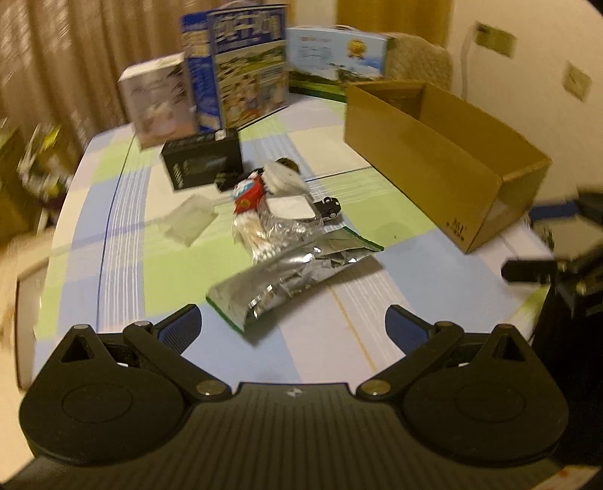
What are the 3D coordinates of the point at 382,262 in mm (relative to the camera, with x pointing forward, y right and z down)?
(342, 111, 29)

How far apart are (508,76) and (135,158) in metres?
1.125

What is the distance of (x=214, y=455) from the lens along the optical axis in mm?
39

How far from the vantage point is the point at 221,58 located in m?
0.437

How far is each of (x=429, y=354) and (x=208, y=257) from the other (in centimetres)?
31.9

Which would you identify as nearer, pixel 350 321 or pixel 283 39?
pixel 350 321

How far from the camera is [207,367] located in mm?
254

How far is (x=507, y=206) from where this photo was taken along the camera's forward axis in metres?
0.302

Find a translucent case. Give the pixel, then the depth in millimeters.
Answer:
(188,222), 397 millimeters

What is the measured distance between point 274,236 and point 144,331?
25.6 cm

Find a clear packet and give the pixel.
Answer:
(260,232)

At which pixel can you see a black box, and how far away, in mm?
(203,160), 415 mm

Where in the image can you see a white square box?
(292, 206)

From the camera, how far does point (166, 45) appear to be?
112.4 cm

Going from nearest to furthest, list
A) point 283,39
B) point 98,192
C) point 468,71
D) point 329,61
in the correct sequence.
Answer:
point 98,192 → point 283,39 → point 329,61 → point 468,71

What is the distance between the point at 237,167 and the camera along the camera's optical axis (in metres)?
0.443

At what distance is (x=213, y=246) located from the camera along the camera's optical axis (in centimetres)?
36.6

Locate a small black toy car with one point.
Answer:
[329, 206]

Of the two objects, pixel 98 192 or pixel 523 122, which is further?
pixel 523 122

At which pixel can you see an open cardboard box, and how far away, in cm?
(444, 158), 31.6 cm

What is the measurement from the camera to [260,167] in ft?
1.597

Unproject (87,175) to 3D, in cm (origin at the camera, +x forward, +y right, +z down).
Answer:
(49.2, -46.1, -14.2)

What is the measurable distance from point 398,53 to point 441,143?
0.664 meters
